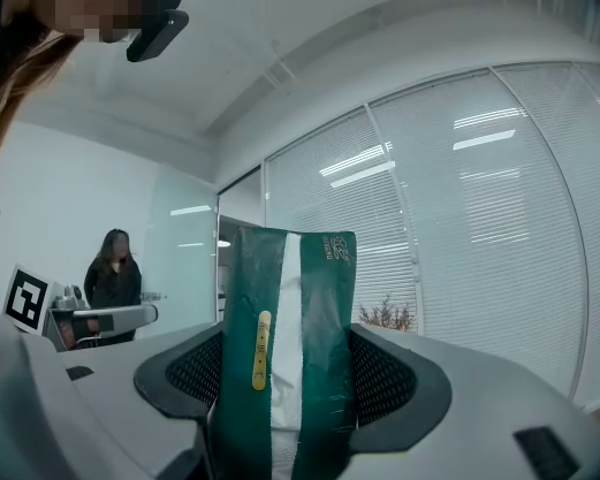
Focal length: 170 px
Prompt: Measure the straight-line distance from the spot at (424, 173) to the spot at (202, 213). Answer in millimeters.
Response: 2309mm.

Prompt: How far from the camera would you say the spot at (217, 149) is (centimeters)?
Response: 252.7cm.

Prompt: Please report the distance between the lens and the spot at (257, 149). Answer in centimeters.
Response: 187.0cm.

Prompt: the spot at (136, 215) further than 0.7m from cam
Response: Yes.

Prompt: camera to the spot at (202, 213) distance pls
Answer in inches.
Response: 79.3in.

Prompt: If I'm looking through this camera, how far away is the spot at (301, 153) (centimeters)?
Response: 154.8cm.

